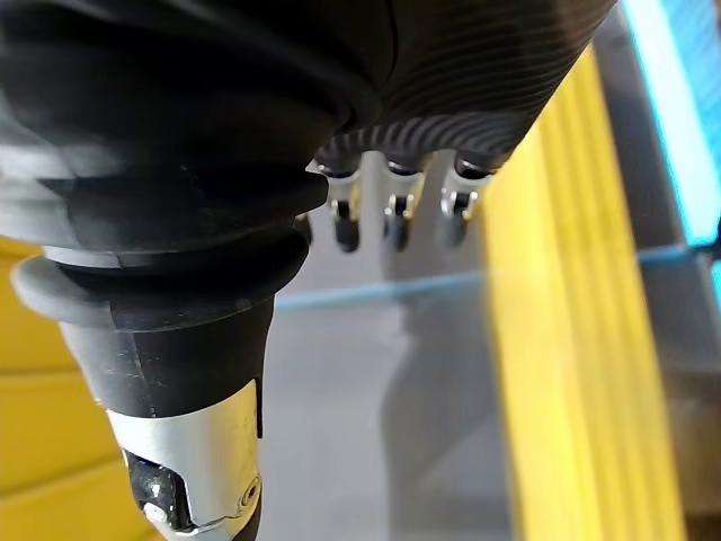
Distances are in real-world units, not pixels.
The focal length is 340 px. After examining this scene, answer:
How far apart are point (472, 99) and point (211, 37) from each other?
54 mm

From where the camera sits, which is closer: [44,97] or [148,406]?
[44,97]

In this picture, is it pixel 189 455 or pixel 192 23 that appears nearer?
pixel 192 23

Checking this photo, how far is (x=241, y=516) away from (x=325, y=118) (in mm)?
97

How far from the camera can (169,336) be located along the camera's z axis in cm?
5.9

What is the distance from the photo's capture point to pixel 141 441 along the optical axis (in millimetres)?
71

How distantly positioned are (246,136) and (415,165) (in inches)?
3.43

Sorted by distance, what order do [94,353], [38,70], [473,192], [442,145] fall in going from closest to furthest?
[38,70] < [94,353] < [442,145] < [473,192]

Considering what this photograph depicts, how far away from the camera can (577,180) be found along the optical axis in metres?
0.286

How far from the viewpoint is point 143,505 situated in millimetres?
78

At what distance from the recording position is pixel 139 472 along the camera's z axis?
0.242 feet

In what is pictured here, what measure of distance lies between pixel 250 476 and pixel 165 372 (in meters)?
0.040

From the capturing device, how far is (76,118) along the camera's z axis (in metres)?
0.040

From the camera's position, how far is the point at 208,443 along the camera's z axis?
0.241 ft

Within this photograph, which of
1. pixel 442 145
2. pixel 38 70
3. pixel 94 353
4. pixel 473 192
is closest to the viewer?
pixel 38 70

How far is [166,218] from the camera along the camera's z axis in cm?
4.7

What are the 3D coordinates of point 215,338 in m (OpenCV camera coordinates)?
(-0.025, 0.010, 0.064)

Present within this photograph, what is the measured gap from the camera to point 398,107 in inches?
2.88

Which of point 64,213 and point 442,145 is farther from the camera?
point 442,145

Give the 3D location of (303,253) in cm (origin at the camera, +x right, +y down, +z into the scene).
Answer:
(-1.0, -0.7, 7.4)

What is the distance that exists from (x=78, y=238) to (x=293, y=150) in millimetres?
35

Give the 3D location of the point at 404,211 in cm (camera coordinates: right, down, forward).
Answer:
(2.7, -3.7, 17.2)

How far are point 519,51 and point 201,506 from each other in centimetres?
11.7
